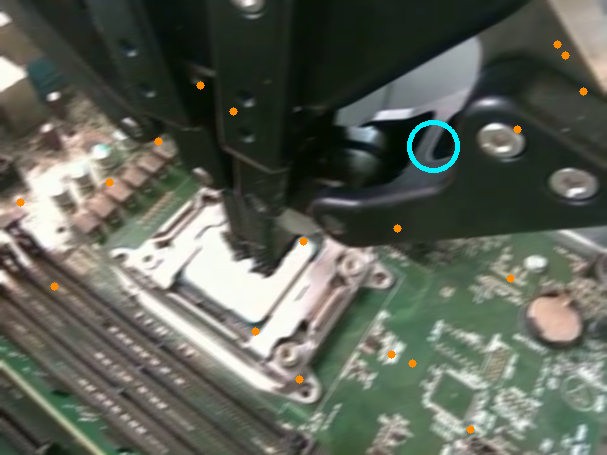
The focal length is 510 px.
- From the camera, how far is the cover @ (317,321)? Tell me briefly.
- Looks like 19.2 cm.
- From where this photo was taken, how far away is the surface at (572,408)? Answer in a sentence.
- The surface at (572,408) sits about 18.8 cm away.
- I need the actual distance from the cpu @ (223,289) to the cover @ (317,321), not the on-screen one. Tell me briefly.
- 3.8 cm or so.
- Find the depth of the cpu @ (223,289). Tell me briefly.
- Close to 19.7 cm.
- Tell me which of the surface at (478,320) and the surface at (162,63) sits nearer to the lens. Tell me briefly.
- The surface at (162,63).
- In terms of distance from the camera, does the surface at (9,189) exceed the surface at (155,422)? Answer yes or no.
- yes
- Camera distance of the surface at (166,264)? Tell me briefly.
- Close to 20.3 cm.
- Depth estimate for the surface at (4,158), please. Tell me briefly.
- Somewhere near 22.2 cm.
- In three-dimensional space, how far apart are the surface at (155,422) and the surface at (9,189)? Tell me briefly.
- About 13.0 cm, straight-line.
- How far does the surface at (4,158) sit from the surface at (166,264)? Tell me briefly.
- Straight line: 9.4 cm.
